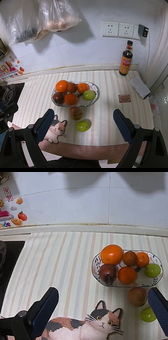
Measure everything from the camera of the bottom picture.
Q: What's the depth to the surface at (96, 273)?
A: Around 43.3 cm
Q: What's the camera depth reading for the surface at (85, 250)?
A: Around 52.4 cm
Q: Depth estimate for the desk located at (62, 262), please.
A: Around 50.4 cm
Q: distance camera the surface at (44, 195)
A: Around 45.0 cm
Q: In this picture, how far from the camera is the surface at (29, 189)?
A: Around 42.5 cm
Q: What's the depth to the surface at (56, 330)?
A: Around 35.1 cm
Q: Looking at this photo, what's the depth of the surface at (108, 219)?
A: Around 51.7 cm
